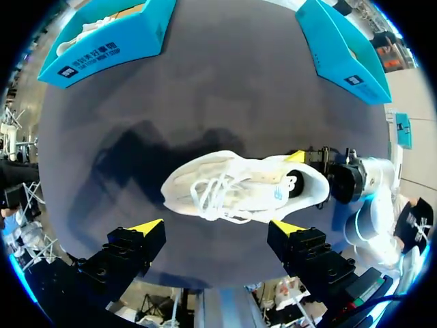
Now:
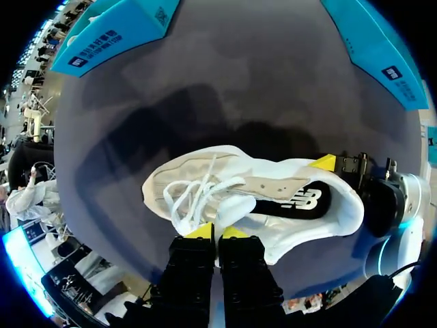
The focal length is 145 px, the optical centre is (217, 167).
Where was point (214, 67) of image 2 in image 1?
[206, 86]
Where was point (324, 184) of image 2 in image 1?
[298, 172]
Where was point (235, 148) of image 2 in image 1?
[231, 152]
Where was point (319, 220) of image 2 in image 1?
[298, 197]
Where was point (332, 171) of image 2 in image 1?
[303, 162]
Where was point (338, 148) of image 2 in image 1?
[306, 145]
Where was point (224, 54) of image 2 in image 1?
[213, 74]
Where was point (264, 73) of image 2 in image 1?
[246, 90]
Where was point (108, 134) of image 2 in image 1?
[106, 148]
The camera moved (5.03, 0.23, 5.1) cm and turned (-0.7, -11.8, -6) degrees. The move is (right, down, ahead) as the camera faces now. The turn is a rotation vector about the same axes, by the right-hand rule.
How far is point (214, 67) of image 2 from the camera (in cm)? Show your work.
In image 1: (206, 86)
Lens distortion: too large to triangulate
Depth ≈ 19.4 cm
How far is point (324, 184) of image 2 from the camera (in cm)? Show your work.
In image 1: (298, 172)
Lens distortion: too large to triangulate
Depth ≈ 16.3 cm
